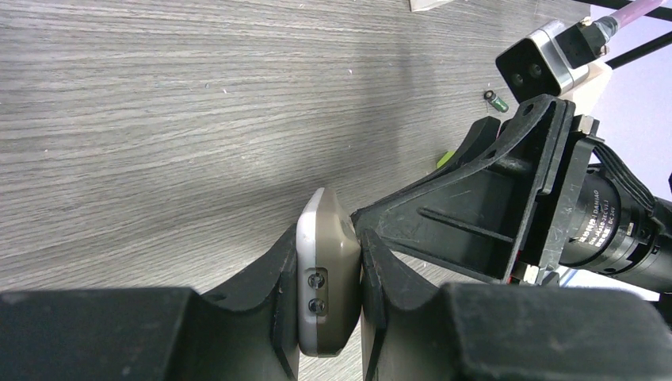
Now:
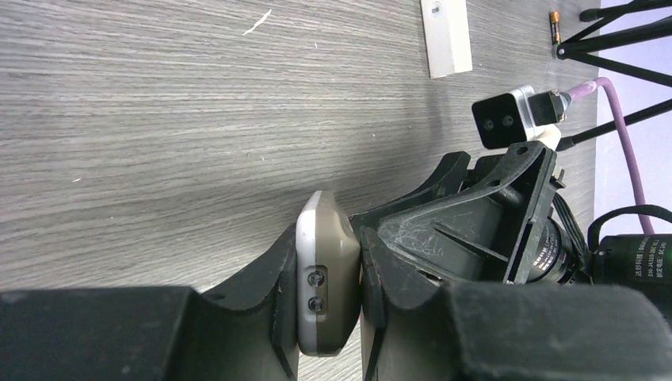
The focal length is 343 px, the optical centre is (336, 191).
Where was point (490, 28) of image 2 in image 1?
out of view
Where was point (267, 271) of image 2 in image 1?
on the gripper
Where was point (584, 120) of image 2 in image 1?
hidden
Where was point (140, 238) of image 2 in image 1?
[85, 176]
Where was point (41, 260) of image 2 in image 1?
out of view
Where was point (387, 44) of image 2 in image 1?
out of view
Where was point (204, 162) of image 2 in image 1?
[154, 91]
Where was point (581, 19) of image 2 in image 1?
out of view
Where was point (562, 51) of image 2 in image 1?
out of view
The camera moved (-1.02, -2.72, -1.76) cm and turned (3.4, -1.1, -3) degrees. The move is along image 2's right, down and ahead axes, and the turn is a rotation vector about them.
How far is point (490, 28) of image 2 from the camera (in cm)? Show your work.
Same point in image 1: out of view, so can't triangulate
Depth ≈ 36.6 cm
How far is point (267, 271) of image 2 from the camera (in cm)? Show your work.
Same point in image 1: it moves with the camera, so can't triangulate
Depth ≈ 9.4 cm
